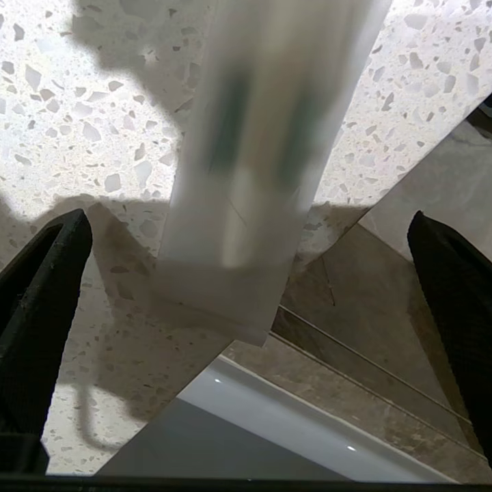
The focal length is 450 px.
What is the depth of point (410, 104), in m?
0.11
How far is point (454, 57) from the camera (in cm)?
10.6
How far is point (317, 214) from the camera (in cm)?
13.1
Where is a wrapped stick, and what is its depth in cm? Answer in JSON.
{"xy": [255, 171], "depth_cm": 12.4}
